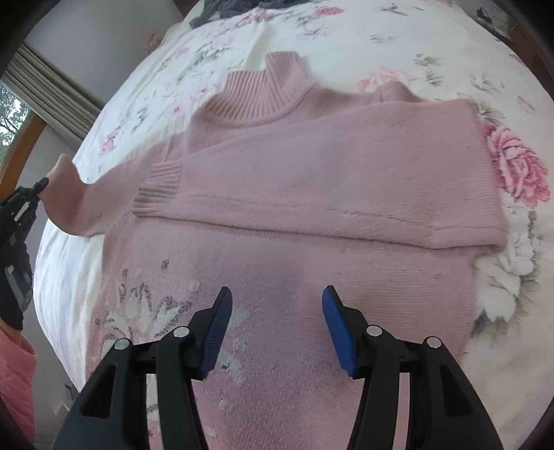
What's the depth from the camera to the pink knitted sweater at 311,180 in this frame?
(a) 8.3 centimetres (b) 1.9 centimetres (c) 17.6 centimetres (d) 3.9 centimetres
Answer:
c
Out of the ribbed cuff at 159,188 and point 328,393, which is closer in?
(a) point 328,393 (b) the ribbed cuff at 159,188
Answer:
a
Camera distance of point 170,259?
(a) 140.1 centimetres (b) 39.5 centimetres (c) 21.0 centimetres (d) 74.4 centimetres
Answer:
c
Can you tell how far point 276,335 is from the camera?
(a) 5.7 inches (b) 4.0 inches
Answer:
a
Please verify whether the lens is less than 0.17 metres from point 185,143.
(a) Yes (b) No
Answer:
b
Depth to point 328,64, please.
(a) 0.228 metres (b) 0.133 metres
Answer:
a
